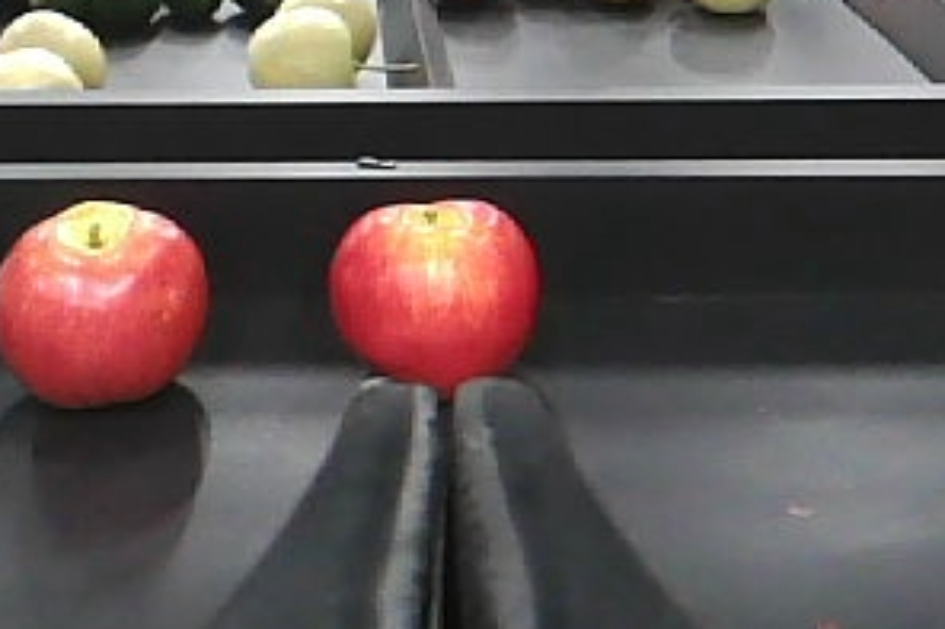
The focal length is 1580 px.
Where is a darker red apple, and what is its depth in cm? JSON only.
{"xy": [97, 308], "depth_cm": 69.9}
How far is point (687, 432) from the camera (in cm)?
71.5
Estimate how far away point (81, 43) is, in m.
1.097
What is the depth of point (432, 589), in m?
0.096
